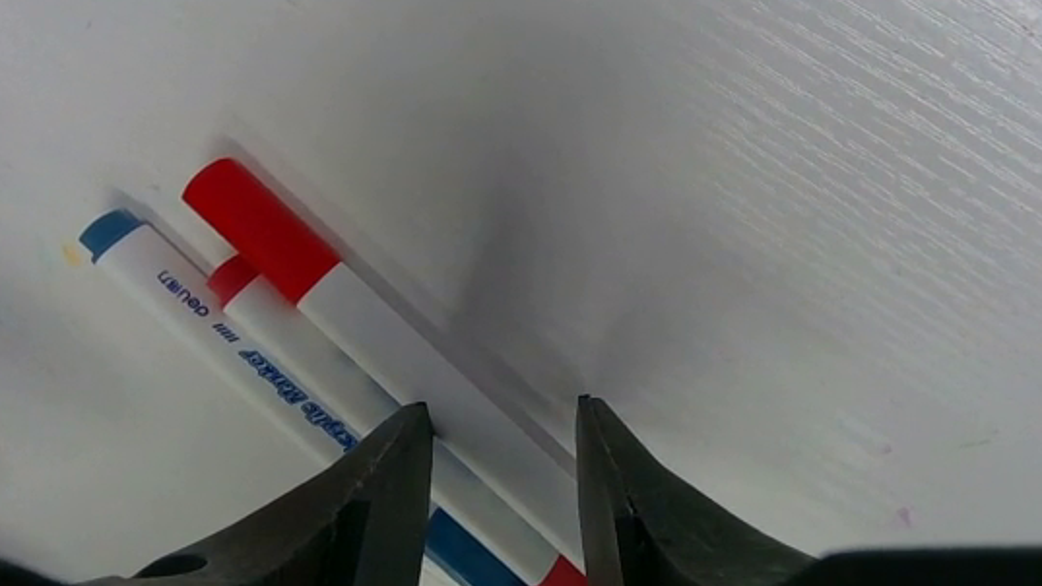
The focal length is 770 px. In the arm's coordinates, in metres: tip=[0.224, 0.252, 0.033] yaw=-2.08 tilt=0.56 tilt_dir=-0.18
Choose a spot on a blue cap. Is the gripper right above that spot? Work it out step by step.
Blue cap: at (113, 224)
Going straight down, the gripper lands at: (512, 397)
Offset right in the picture ≈ -0.081 m
Offset up in the picture ≈ 0.036 m
Picture right, in the arm's axes = (cos(yaw), sin(yaw)) = (cos(-2.08), sin(-2.08)) = (-0.487, -0.873)
Picture up, in the arm's axes = (-sin(yaw), cos(yaw)) = (0.873, -0.487)
Move = offset right · picture right + offset up · picture up = -0.081 · (-0.487, -0.873) + 0.036 · (0.873, -0.487) = (0.071, 0.053) m
New position = tip + move = (0.224, 0.252) + (0.071, 0.053) = (0.295, 0.305) m
Length of the move = √(0.071² + 0.053²) = 0.089 m
Lined up (within 0.02 m)? 0.089 ≥ 0.02, so no
